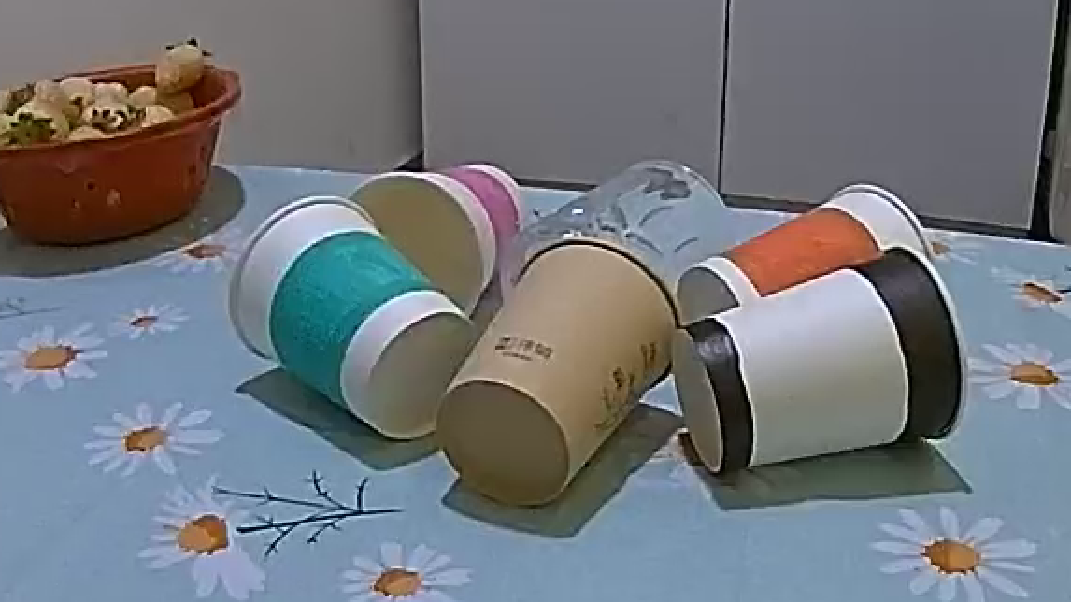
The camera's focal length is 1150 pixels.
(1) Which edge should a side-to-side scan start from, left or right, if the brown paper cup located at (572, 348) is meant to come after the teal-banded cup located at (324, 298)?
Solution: left
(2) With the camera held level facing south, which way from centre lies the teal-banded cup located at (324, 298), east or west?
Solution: east
